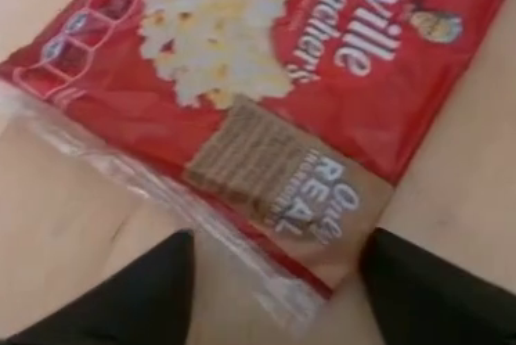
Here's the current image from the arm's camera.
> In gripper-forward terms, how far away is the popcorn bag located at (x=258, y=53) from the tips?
approximately 25 millimetres
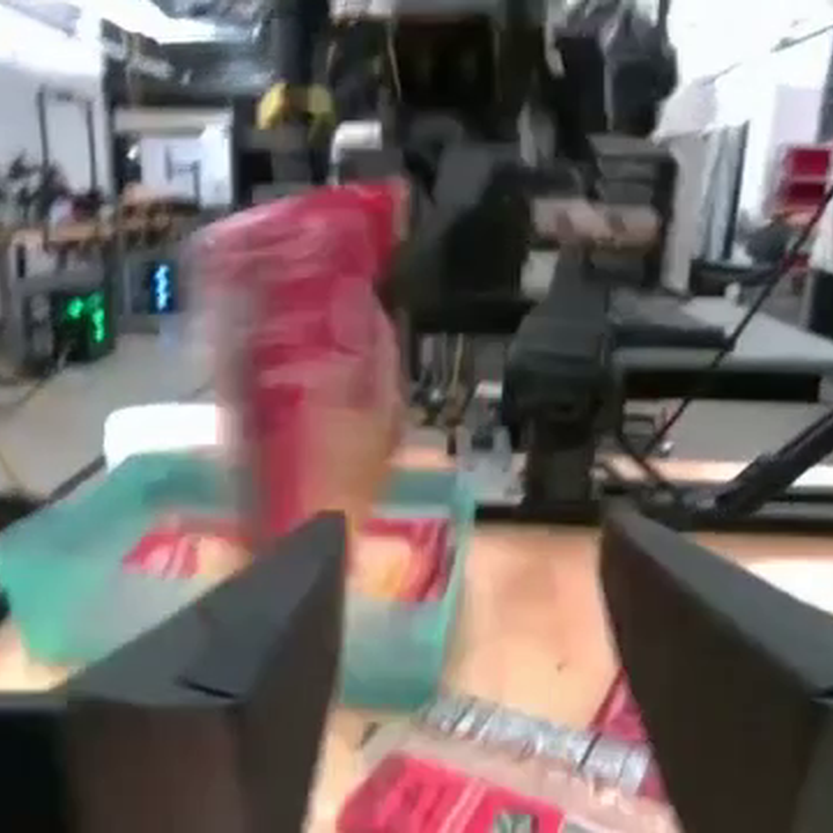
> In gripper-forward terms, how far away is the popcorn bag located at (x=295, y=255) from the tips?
approximately 103 millimetres
